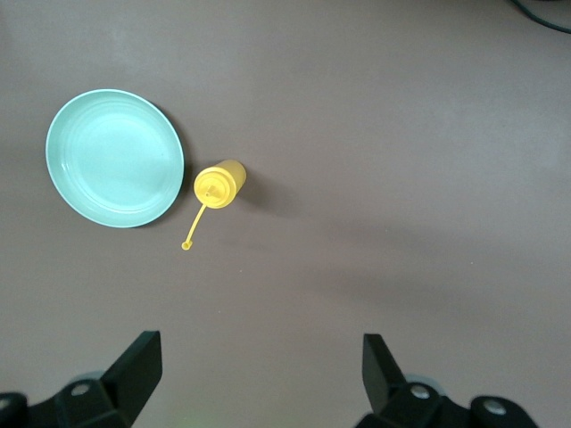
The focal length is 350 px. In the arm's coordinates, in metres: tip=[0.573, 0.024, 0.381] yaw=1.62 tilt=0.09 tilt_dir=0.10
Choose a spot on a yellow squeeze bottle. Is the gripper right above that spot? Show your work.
Yellow squeeze bottle: at (219, 184)
Where the gripper would land: (277, 202)
Offset right in the picture ~ -0.062 m
Offset up in the picture ~ 0.047 m
Picture right, in the arm's axes = (cos(yaw), sin(yaw)) = (cos(1.62), sin(1.62)) = (-0.049, 0.999)
Picture up, in the arm's axes = (-sin(yaw), cos(yaw)) = (-0.999, -0.049)
Move = offset right * picture right + offset up * picture up = -0.062 * (-0.049, 0.999) + 0.047 * (-0.999, -0.049) = (-0.044, -0.064) m
Target = tip + move = (0.573, 0.024) + (-0.044, -0.064) = (0.529, -0.040) m
Length of the move = sqrt((-0.044)**2 + (-0.064)**2) = 0.078 m
Lined up (within 0.02 m)? 0.078 >= 0.02, so no
